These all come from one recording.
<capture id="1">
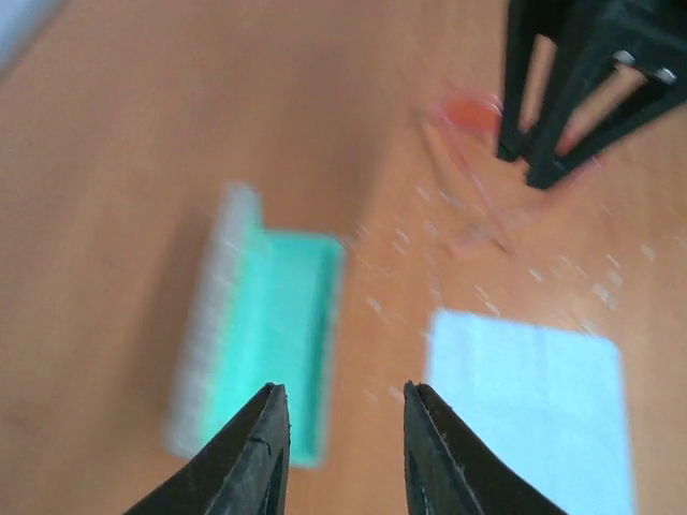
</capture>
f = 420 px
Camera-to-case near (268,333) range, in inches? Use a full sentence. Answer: The range from the camera to the case near (268,333) is 12.1 inches.
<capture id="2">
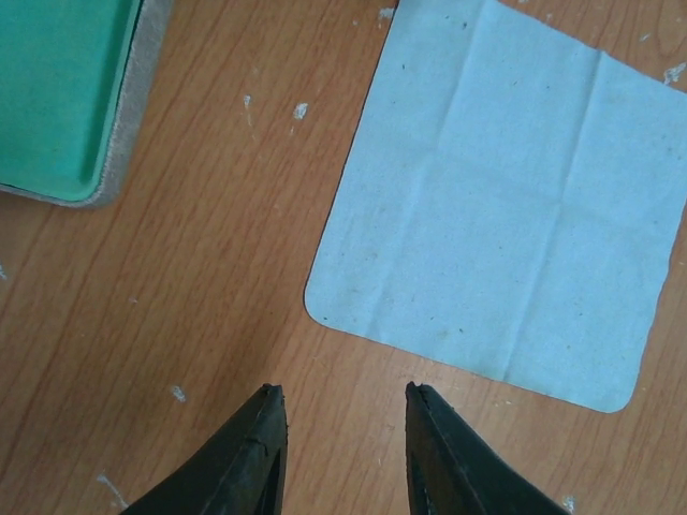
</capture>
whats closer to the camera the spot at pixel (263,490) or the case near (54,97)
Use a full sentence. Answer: Of the spot at pixel (263,490) and the case near (54,97), the shallower in depth is the spot at pixel (263,490).
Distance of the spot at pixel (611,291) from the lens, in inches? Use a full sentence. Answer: From where the picture was taken, the spot at pixel (611,291) is about 6.5 inches away.
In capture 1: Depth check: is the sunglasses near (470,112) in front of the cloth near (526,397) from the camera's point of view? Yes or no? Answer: no
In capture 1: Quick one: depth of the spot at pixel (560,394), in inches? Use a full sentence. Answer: The image puts the spot at pixel (560,394) at a depth of 11.7 inches.
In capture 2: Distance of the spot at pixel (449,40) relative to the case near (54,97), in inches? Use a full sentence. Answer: Taking depth into account, the case near (54,97) and the spot at pixel (449,40) are 5.3 inches apart.
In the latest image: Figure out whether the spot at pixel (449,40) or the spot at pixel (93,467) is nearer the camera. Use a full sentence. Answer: Between the spot at pixel (93,467) and the spot at pixel (449,40), the one closer to the camera is the spot at pixel (93,467).
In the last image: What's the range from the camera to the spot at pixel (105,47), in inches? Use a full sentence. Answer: The spot at pixel (105,47) lies at roughly 5.2 inches from the camera.
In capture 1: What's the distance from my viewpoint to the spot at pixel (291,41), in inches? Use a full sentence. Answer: Along the camera's viewing axis, the spot at pixel (291,41) is 16.9 inches out.
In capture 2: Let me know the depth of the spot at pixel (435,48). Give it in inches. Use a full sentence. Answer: Along the camera's viewing axis, the spot at pixel (435,48) is 6.0 inches out.
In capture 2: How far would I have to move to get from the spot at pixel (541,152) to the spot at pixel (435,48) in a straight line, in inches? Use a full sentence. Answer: The distance separating the spot at pixel (541,152) and the spot at pixel (435,48) is roughly 2.2 inches.
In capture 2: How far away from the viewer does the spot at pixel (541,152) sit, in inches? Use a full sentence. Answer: The camera sees the spot at pixel (541,152) at a depth of 6.3 inches.
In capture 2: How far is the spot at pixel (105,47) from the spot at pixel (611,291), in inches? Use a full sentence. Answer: The actual distance between the spot at pixel (105,47) and the spot at pixel (611,291) is close to 8.0 inches.
